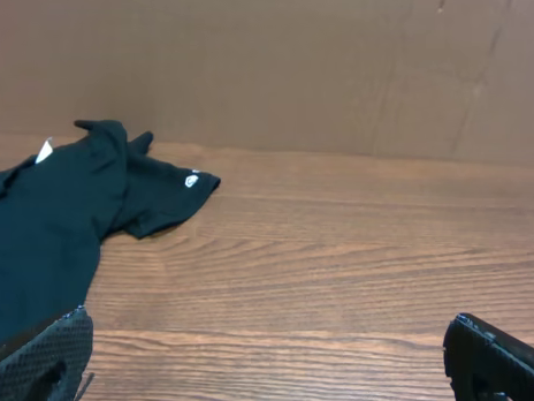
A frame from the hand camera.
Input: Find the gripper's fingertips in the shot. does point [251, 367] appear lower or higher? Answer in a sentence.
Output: In the shot, point [251, 367] appears lower than the gripper's fingertips.
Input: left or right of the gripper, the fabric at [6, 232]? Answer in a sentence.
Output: The answer is left.
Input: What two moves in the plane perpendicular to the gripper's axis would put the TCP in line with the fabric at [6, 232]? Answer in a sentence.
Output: Shift 23 cm to the left and 10 cm down.
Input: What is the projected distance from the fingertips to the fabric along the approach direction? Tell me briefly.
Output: 20 cm or so.
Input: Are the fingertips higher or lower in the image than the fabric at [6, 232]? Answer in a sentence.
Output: The fingertips are lower in the image.
